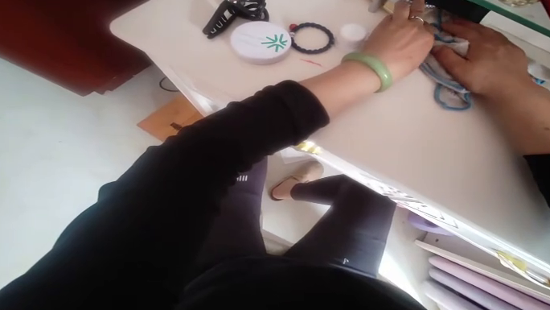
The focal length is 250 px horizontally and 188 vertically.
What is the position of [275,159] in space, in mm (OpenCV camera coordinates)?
(6, 22, 1013)

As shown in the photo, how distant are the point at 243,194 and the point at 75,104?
0.910 metres

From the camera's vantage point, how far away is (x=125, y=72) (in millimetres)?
914

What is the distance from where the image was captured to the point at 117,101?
1003mm

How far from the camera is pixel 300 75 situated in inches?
11.81

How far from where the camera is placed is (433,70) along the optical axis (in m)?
0.298

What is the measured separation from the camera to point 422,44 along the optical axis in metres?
0.251

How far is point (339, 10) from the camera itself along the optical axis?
314 millimetres

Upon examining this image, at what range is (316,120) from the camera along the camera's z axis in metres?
0.246

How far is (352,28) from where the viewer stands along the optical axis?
0.910 feet

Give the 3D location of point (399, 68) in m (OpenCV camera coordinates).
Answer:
(0.141, -0.129, 0.255)

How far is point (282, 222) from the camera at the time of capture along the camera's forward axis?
3.018 feet

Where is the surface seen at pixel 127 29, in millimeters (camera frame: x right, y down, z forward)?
(-184, -207, 299)
